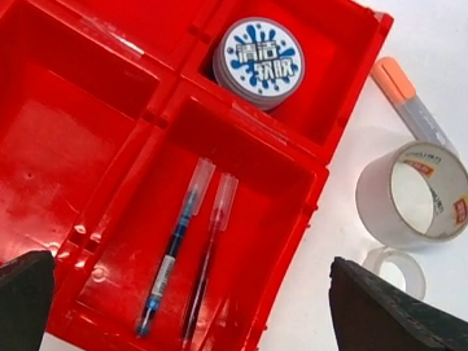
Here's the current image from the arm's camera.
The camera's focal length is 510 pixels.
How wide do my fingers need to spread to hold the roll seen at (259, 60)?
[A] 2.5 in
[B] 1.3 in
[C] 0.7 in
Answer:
A
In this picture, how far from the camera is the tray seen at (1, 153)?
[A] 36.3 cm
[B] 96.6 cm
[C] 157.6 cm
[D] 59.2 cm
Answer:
A
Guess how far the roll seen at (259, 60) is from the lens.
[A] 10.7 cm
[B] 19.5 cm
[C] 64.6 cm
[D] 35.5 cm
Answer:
D
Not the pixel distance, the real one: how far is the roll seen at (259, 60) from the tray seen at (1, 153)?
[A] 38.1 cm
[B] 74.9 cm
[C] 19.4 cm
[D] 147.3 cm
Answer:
C
